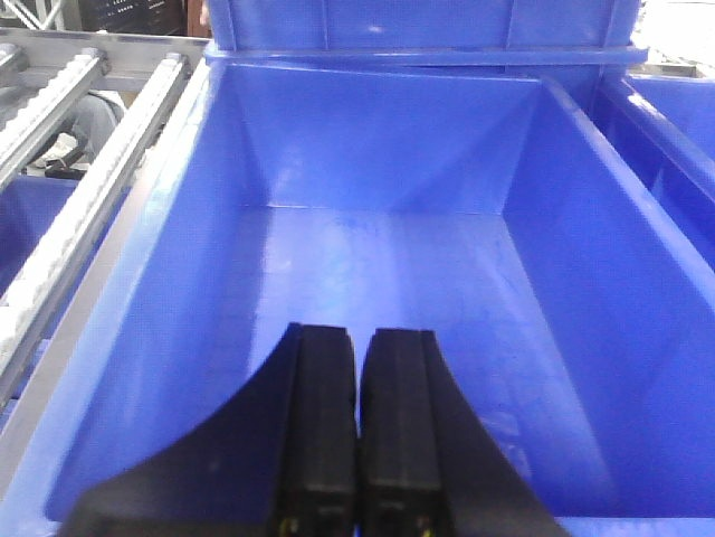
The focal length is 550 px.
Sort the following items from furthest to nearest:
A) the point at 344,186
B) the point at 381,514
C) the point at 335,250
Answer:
the point at 344,186 → the point at 335,250 → the point at 381,514

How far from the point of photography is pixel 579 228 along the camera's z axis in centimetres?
46.9

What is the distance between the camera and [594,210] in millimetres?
445

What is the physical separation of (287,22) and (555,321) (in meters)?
0.393

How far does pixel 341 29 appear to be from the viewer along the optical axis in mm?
570

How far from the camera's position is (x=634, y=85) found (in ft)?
1.928

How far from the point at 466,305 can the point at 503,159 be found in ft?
0.586

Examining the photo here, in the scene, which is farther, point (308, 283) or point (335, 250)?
point (335, 250)

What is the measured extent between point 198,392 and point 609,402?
310 mm

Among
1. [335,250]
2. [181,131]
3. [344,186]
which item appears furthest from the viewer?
[344,186]

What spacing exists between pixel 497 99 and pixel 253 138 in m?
0.259

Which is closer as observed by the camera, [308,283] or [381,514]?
[381,514]

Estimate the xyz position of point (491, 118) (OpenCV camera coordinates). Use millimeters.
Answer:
(157, -131, 581)

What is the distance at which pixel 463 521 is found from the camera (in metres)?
0.065

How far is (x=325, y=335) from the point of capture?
110mm

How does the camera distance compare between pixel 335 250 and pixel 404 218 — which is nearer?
pixel 335 250

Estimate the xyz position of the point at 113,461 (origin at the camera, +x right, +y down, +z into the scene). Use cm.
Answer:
(-11.0, 10.5, 26.9)

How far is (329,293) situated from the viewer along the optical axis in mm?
538

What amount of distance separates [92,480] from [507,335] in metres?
0.369

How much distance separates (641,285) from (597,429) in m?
0.121

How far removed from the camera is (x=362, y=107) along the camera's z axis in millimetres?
576

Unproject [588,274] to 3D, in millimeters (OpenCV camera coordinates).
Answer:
(200, 26, 450)

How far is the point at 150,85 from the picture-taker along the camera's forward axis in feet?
3.036
